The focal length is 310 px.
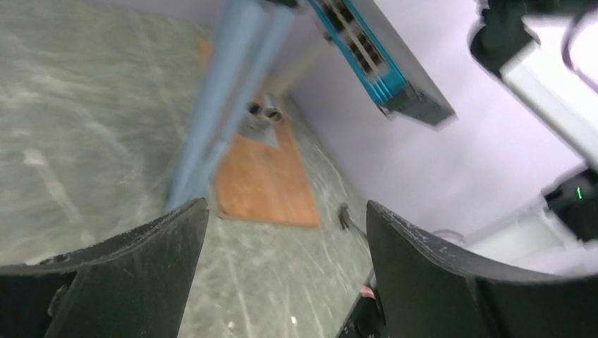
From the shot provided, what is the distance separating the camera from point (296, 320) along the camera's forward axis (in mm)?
451

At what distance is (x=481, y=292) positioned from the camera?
55 millimetres

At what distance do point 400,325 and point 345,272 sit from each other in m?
0.518

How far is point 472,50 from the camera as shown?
0.394m

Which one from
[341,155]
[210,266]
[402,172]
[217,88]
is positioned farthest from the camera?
[341,155]

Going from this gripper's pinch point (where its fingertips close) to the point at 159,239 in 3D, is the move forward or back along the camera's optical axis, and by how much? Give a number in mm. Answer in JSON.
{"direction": "back", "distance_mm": 52}

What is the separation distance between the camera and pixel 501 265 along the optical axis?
7.5cm

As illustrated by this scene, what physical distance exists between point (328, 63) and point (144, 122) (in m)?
0.522

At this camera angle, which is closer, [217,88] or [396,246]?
[396,246]

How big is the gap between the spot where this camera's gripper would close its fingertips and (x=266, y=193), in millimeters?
398

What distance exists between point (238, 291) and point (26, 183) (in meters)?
0.271

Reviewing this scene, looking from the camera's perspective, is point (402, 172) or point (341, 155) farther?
point (341, 155)

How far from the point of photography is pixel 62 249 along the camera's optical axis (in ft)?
1.001

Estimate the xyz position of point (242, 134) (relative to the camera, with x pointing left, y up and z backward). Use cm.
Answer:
(10.8, 7.1, -59.0)

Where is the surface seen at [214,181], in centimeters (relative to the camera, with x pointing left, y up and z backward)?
(13.2, -1.6, -48.2)

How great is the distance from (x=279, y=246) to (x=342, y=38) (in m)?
0.332

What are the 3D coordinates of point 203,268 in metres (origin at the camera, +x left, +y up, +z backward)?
(0.124, -0.128, -0.398)

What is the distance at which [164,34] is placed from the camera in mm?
616

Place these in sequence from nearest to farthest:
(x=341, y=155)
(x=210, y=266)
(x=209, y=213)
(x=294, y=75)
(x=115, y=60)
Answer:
(x=210, y=266), (x=209, y=213), (x=115, y=60), (x=294, y=75), (x=341, y=155)

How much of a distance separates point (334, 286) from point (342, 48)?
400 millimetres

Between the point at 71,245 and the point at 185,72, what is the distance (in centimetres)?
39.1

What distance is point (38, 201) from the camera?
0.313 m

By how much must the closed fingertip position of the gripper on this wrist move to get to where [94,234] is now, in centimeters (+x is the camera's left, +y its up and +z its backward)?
(21.8, -5.3, -18.3)

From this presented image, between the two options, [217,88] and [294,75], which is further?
[294,75]

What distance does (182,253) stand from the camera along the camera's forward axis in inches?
4.59

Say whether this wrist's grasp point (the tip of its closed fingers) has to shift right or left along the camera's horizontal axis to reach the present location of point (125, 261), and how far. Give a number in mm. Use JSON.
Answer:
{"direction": "left", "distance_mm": 39}

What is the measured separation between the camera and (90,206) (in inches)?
13.59
